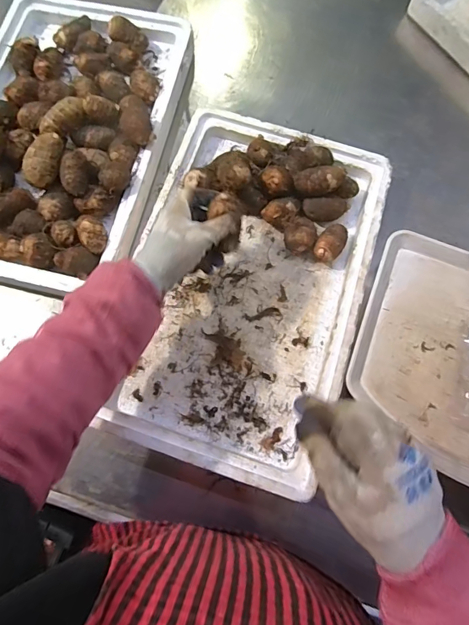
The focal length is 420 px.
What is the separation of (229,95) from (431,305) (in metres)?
0.459

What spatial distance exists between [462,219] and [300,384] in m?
0.354

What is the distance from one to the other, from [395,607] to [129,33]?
0.765m

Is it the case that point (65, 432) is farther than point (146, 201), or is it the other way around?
point (146, 201)

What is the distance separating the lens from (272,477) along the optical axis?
19.37 inches

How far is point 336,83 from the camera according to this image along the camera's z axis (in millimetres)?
675

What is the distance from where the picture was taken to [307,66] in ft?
2.240

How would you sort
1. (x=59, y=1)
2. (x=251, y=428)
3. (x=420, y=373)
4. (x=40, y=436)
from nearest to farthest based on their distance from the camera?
1. (x=40, y=436)
2. (x=420, y=373)
3. (x=251, y=428)
4. (x=59, y=1)

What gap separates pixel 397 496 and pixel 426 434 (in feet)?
0.566

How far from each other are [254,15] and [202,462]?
726 millimetres

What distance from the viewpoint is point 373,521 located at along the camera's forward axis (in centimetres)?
29.8

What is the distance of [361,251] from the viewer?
565 mm

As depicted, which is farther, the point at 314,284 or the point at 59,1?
the point at 59,1

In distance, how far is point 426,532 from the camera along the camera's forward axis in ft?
0.975

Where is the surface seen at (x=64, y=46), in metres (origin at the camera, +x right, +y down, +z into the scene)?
(-0.275, -0.434, 0.642)

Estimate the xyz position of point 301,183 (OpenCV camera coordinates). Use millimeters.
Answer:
(89, -174, 549)

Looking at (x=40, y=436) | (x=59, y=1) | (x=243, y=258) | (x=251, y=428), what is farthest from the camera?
(x=59, y=1)

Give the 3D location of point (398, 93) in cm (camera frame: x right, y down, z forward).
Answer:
(26.9, -36.1, 66.6)

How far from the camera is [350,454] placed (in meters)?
0.311

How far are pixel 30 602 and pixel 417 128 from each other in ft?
2.396

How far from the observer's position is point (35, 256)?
538 mm

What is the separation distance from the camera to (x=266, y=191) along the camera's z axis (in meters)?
0.559

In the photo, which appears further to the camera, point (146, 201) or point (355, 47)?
point (355, 47)
